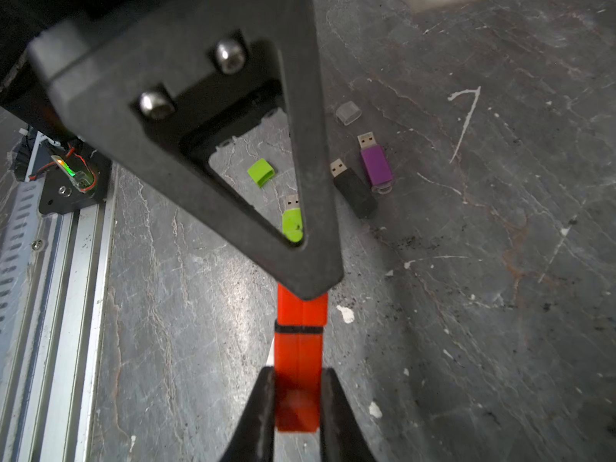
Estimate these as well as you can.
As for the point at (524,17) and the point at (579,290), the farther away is the point at (524,17).
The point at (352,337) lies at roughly 16.8 centimeters from the camera.
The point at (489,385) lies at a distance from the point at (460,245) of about 7.7 centimeters.
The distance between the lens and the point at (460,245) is 17.6 centimeters.
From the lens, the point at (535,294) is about 15.9 centimeters away.
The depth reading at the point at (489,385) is 14.8 centimeters.
